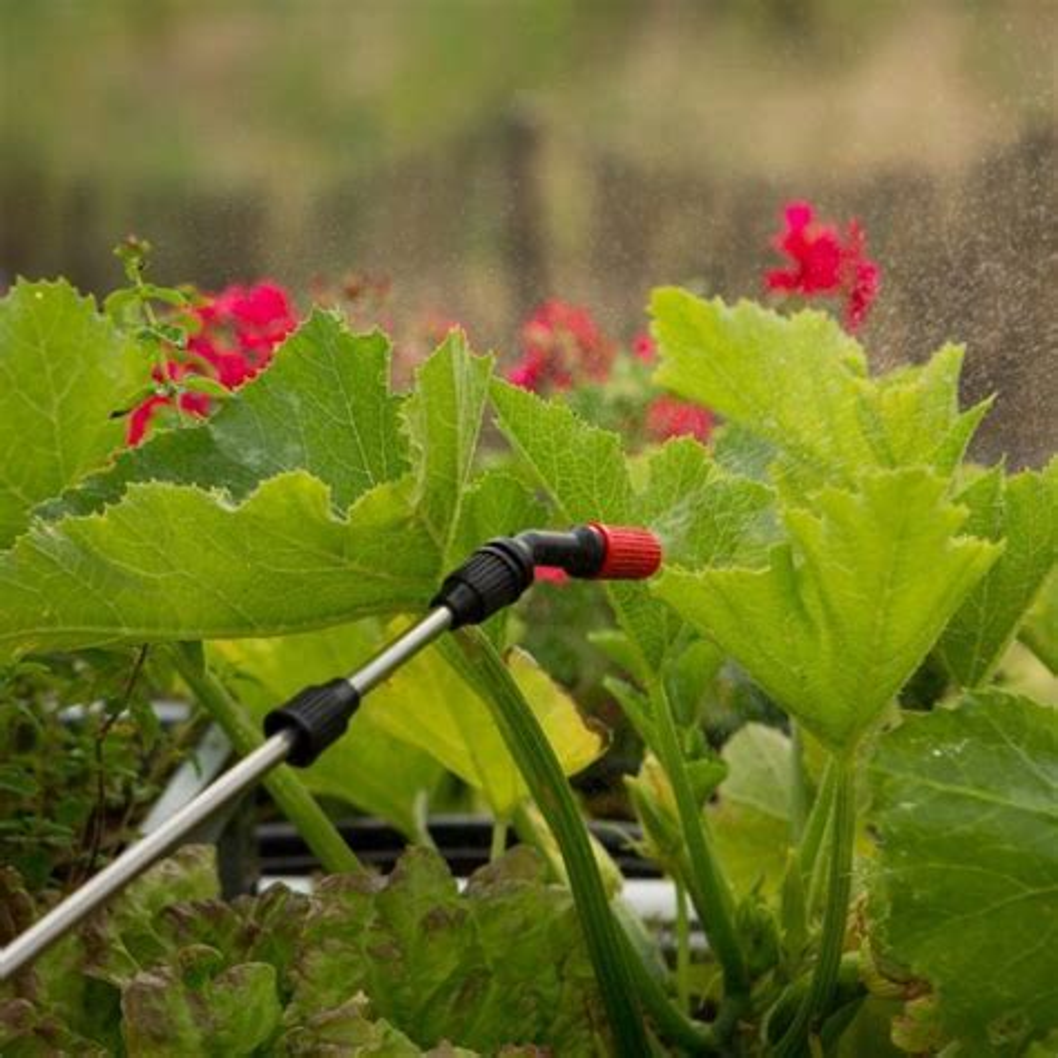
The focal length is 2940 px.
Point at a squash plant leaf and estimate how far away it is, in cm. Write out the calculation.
Position in the image: (282, 427)
Opposite edges: (45, 512), (389, 391)
Size in the image = √((389 − 45)² + (512 − 391)²) = 365 px
Actual size ≈ 16.5 cm
Depth = focal length × actual size ÷ size in the image = 2940 × 16.5 ÷ 365 = 132.9 cm
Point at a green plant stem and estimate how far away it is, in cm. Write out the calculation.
Position in the image: (701, 855)
Opposite edges: (652, 681), (739, 1001)
Size in the image = √((739 − 652)² + (1001 − 681)²) = 332 px
Actual size ≈ 16.1 cm
Depth = focal length × actual size ÷ size in the image = 2940 × 16.1 ÷ 332 = 142.6 cm
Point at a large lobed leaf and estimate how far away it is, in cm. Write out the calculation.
Position in the image: (840, 599)
Opposite edges: (742, 661), (965, 518)
Size in the image = √((965 − 742)² + (661 − 518)²) = 265 px
Actual size ≈ 11.2 cm
Depth = focal length × actual size ÷ size in the image = 2940 × 11.2 ÷ 265 = 124.3 cm
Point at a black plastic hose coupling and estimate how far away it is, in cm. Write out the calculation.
Position in the image: (543, 550)
Opposite edges: (434, 597), (657, 539)
Size in the image = √((657 − 434)² + (597 − 539)²) = 230 px
Actual size ≈ 10.0 cm
Depth = focal length × actual size ÷ size in the image = 2940 × 10.0 ÷ 230 = 127.8 cm
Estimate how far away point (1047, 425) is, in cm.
154.5
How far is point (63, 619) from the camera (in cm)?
126.2
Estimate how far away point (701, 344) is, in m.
1.45
